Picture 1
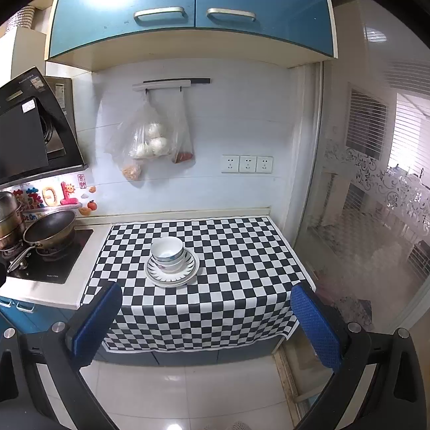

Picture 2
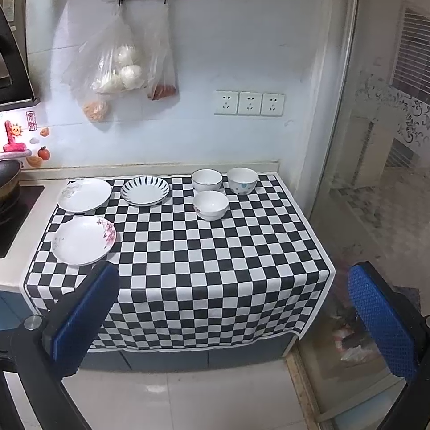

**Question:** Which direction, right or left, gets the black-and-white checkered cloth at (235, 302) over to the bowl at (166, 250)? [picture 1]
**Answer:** Left.

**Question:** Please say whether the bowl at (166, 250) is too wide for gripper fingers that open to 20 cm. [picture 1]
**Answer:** No.

